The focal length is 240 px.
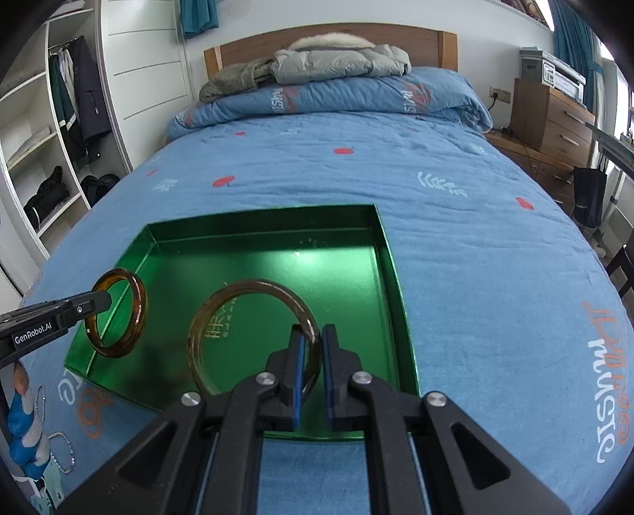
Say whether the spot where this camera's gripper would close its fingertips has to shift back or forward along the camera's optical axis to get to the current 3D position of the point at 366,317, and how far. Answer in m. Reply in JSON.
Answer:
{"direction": "forward", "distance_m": 0.061}

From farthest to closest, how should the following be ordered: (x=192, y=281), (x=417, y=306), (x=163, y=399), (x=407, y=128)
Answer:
(x=407, y=128)
(x=192, y=281)
(x=417, y=306)
(x=163, y=399)

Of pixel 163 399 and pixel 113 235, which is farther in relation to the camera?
pixel 113 235

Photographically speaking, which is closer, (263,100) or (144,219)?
(144,219)

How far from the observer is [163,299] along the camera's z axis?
21.9 cm

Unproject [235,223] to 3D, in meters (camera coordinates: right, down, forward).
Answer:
(-0.091, -0.050, 0.271)

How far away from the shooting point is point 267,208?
0.849 ft

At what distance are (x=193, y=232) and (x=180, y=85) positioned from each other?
1.712 meters

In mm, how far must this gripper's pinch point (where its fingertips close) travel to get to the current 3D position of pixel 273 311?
81

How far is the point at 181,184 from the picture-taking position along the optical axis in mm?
445

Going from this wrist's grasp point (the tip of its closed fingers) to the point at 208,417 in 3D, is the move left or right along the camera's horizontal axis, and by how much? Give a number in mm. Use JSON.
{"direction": "left", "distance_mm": 32}

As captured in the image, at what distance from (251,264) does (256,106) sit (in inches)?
37.72

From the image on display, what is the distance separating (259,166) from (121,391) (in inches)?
17.40

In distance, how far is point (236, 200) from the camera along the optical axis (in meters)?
0.356

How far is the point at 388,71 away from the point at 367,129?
464 millimetres

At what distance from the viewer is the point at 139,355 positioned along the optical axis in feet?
0.563

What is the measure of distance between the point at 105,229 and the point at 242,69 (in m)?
0.956

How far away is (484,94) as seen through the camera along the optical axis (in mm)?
949

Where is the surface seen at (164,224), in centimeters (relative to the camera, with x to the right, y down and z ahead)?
(-19.6, -5.5, 27.4)

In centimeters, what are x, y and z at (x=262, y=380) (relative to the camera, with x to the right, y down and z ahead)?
(-1.7, 3.7, 7.2)

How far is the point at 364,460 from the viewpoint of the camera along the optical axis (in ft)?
0.371

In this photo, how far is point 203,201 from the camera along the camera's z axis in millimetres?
367

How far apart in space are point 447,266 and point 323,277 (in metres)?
0.129

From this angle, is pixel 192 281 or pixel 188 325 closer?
pixel 188 325

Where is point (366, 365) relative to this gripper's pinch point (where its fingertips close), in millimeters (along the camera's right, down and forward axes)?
(36, 34, 31)

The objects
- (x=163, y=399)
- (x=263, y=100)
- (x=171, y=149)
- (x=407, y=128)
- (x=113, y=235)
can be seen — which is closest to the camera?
(x=163, y=399)

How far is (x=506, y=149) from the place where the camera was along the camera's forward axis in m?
0.861
